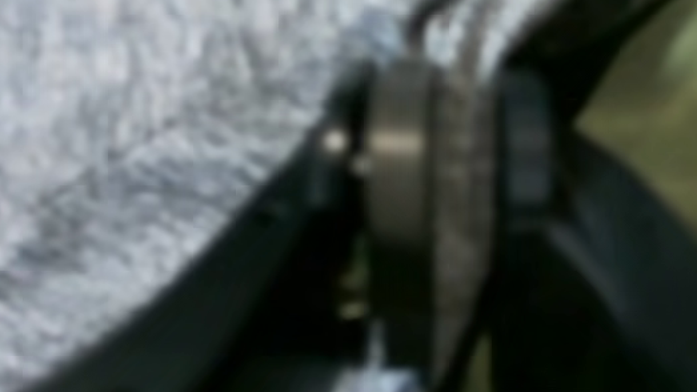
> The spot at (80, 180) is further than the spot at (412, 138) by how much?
5.0 centimeters
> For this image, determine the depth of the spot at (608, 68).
10.5 centimeters
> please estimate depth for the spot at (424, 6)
11.7 centimeters
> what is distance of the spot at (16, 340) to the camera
14.3 centimeters
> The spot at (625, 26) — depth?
10.5 centimeters
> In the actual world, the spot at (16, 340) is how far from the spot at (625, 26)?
11.9 centimeters
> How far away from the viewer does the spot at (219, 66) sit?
13.1 centimeters
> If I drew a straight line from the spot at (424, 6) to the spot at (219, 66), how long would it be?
3.8 centimeters
